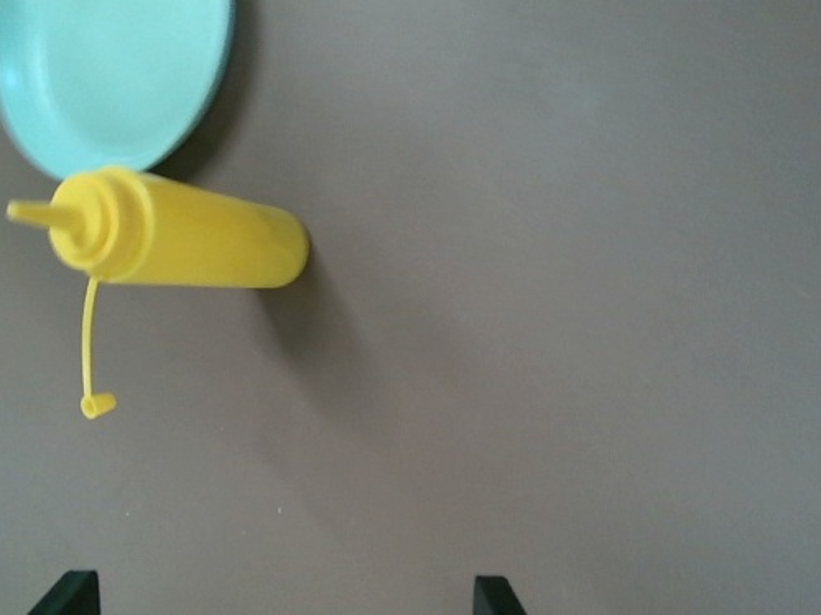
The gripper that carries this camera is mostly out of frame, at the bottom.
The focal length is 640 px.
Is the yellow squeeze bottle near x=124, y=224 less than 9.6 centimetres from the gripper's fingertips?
no

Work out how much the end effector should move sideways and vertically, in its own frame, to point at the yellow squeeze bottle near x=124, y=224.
left: 6.9 centimetres; up: 10.1 centimetres

